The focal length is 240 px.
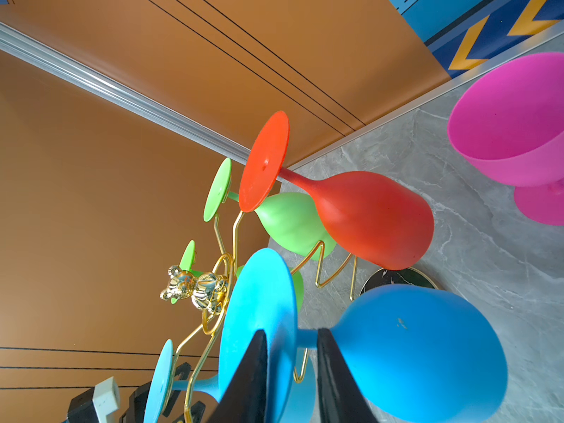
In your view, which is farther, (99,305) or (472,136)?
(99,305)

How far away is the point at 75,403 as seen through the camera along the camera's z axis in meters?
0.30

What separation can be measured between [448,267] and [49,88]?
3.158 ft

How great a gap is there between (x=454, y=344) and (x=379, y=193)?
0.367 ft

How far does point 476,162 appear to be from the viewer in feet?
0.62

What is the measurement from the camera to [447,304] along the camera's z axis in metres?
0.15

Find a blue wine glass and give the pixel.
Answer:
(418, 351)

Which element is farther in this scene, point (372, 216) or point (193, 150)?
point (193, 150)

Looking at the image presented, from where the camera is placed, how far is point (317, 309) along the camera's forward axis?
0.52 m

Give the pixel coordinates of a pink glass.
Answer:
(525, 121)

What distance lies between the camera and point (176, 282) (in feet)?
0.67

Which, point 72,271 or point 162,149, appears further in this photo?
point 162,149

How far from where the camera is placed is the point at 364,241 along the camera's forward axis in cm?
21.1

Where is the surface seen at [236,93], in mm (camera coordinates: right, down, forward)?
(-115, -285, 607)

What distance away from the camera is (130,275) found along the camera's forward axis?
2.217 ft

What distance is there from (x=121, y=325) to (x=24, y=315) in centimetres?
19.0

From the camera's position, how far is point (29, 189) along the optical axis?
1.947 ft

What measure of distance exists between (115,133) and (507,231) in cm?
88.8

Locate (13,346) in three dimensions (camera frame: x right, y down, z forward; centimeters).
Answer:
(-58.9, 27.8, 55.5)
